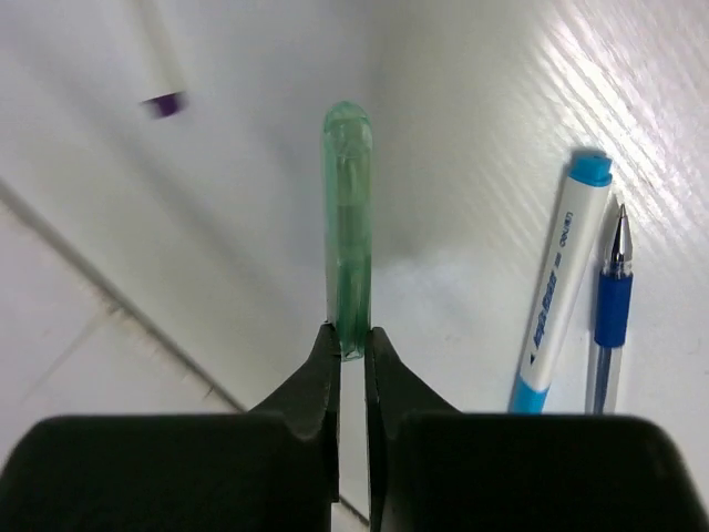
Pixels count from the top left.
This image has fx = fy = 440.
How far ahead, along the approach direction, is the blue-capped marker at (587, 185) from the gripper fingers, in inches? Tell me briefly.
The blue-capped marker at (587, 185): 1.1 inches.
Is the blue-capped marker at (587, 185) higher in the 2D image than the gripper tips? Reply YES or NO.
YES.
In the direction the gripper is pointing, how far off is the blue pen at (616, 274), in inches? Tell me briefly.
The blue pen at (616, 274) is 0.6 inches ahead.
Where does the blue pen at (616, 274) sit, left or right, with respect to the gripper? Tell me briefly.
From what I can see, right.
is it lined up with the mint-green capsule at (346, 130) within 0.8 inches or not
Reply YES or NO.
NO
